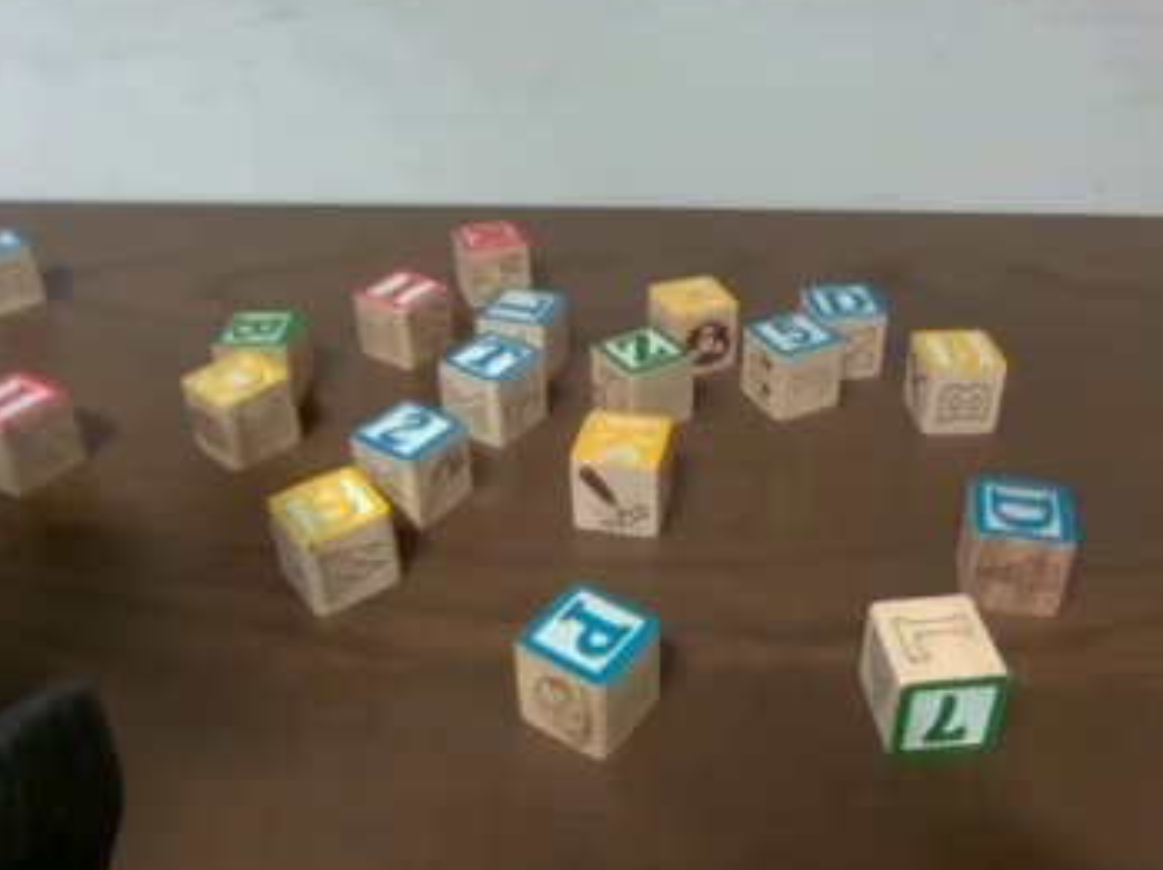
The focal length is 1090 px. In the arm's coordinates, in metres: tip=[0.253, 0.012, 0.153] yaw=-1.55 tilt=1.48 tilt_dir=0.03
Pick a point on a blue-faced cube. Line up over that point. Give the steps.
Blue-faced cube: at (588, 645)
Spot straight below the gripper: below the picture
Error right in the picture ≈ -0.021 m
Error up in the picture ≈ 0.154 m
Picture right, in the arm's axes = (cos(yaw), sin(yaw)) = (cos(-1.55), sin(-1.55)) = (0.021, -1.000)
Picture up, in the arm's axes = (-sin(yaw), cos(yaw)) = (1.000, 0.021)
Move = error right × picture right + error up × picture up = -0.021 × (0.021, -1.000) + 0.154 × (1.000, 0.021) = (0.154, 0.024) m
Target = tip + move = (0.253, 0.012) + (0.154, 0.024) = (0.407, 0.036) m
Length of the move = √(0.154² + 0.024²) = 0.156 m
Already lined up (within 0.02 m)? 0.156 ≥ 0.02, so no
